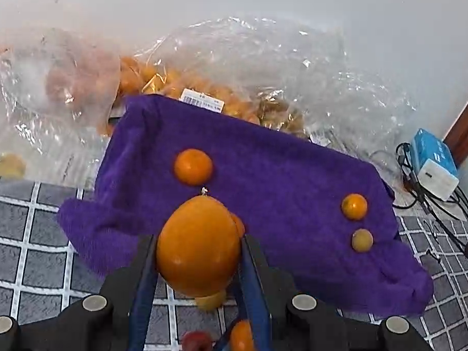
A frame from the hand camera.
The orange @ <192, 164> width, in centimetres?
approx. 4.1 cm
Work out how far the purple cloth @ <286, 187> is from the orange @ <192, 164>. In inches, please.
approx. 5.0 in
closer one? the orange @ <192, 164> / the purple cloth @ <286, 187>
the orange
